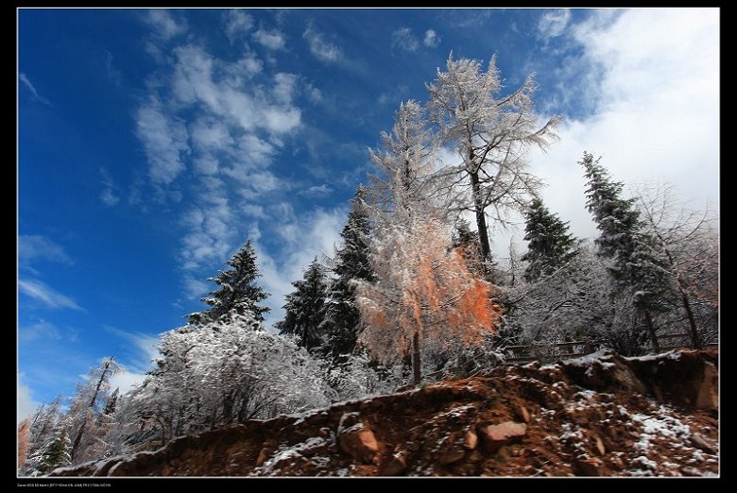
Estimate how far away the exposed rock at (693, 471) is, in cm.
529.7
